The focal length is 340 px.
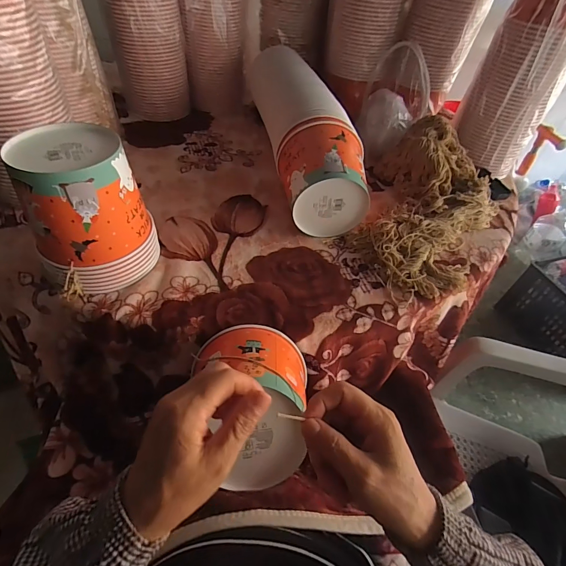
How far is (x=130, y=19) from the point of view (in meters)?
0.737

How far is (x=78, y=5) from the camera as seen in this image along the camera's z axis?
1.943 ft

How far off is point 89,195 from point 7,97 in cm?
24.4

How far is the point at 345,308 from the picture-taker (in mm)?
522

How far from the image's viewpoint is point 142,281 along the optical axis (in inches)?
20.55

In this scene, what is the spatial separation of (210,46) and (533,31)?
677 mm

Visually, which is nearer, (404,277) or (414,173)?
(404,277)

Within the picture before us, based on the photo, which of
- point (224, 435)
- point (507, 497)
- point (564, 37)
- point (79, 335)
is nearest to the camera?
point (224, 435)

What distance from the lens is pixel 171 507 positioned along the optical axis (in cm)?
22.0

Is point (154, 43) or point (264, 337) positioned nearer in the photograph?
point (264, 337)

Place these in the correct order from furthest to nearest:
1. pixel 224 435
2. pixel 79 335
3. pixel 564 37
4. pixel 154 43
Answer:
pixel 154 43 > pixel 564 37 > pixel 79 335 > pixel 224 435

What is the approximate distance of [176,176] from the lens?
28.94 inches

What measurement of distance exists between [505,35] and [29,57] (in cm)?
82.8

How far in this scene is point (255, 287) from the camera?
535 millimetres

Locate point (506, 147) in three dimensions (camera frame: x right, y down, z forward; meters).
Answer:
(0.498, -0.302, 0.763)

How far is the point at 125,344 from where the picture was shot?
1.631 ft

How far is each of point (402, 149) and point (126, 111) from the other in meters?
0.716

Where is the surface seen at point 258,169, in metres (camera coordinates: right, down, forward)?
(-0.056, -0.256, 0.774)

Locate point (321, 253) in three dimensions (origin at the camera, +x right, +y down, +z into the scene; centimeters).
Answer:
(6.7, -5.2, 60.2)

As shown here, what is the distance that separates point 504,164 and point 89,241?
2.864ft

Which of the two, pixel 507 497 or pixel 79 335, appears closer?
pixel 79 335

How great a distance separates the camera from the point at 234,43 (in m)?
0.854

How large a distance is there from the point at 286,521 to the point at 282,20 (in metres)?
1.021
